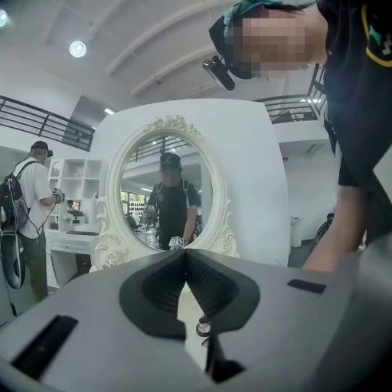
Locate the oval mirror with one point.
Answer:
[165,192]

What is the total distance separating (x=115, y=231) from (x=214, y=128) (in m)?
1.184

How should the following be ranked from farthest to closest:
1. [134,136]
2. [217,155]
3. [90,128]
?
[90,128], [217,155], [134,136]

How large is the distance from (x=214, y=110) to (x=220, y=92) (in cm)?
414.3

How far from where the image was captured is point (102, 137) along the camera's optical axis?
2.282 meters

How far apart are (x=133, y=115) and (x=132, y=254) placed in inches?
98.00

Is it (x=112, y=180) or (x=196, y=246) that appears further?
(x=196, y=246)

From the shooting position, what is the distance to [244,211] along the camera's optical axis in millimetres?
889

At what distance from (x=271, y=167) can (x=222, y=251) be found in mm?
757

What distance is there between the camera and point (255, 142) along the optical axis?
91.5 cm

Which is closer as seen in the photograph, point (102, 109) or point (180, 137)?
point (180, 137)

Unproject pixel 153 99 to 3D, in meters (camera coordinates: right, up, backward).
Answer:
(-1.747, 4.318, -3.933)

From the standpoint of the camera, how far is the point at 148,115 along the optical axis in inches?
61.31

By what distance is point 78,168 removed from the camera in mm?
1446

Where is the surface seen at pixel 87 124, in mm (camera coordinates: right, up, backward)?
(-3792, 2614, -2615)

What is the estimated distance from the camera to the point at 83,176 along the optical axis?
143.2 centimetres

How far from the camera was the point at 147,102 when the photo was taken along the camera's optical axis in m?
4.006

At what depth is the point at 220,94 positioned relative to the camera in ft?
12.022
